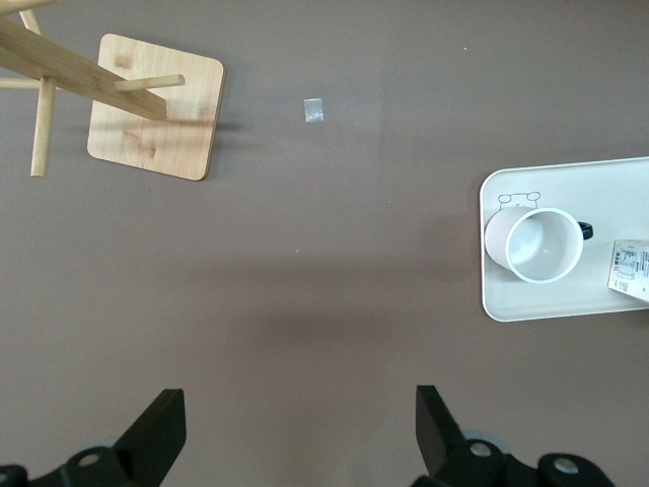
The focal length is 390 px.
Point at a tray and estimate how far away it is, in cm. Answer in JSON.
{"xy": [602, 193], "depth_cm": 55.1}
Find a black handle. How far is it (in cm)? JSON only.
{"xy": [586, 228], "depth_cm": 48.9}
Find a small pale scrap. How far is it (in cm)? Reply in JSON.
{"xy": [314, 114], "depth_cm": 52.9}
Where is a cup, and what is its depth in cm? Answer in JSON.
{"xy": [534, 242], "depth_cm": 56.2}
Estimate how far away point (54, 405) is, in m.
0.595
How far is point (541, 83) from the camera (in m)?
0.526
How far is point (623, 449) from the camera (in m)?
0.617
